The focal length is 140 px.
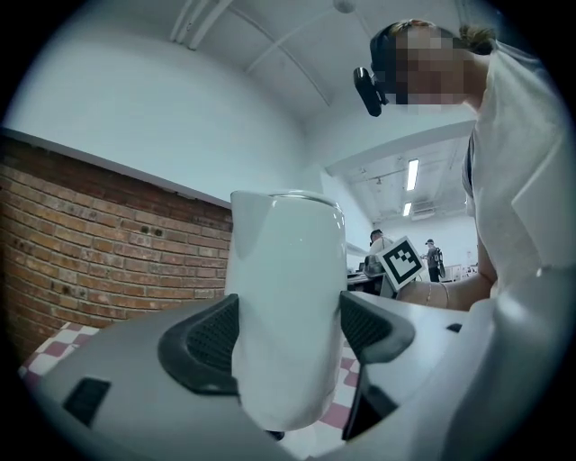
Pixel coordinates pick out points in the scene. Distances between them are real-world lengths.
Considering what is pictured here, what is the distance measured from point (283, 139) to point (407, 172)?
3203 millimetres

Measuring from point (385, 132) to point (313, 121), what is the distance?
1063 mm

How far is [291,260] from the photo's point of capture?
0.077 metres

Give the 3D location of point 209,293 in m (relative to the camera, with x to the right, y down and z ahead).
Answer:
(-0.442, 0.362, 0.660)

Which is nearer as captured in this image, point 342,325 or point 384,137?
point 342,325

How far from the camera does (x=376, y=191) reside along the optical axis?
3379 mm

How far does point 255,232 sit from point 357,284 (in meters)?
0.202

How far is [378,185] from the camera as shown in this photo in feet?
10.301

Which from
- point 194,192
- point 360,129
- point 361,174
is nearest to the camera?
point 194,192

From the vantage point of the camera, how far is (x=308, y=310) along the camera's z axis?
7.5 centimetres

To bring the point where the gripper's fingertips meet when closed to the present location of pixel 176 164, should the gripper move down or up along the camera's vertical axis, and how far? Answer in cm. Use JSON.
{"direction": "up", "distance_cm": 37.1}

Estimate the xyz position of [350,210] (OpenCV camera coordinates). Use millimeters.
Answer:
(1365, -428, 2794)

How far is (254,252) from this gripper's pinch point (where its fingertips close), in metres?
0.057

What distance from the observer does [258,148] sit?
966 millimetres

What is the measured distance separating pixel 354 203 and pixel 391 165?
1268mm

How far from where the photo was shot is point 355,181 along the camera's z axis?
3.054 meters

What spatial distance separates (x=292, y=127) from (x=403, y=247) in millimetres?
1840

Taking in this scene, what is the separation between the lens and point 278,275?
7.6cm

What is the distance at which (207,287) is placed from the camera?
66.2cm

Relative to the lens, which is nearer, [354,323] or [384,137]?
[354,323]

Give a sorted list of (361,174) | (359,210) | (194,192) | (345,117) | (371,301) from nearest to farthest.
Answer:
(371,301) < (194,192) < (345,117) < (361,174) < (359,210)

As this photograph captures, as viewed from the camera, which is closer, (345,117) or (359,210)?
(345,117)

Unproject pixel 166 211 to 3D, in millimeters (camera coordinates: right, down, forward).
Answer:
(-628, -96, 558)

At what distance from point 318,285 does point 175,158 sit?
31.86 inches

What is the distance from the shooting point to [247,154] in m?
0.875

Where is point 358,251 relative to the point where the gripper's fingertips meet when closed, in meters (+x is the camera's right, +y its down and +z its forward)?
(1.615, 0.450, 2.786)

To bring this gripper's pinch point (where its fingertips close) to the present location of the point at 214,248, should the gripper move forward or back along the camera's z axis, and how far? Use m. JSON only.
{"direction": "forward", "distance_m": 0.628}
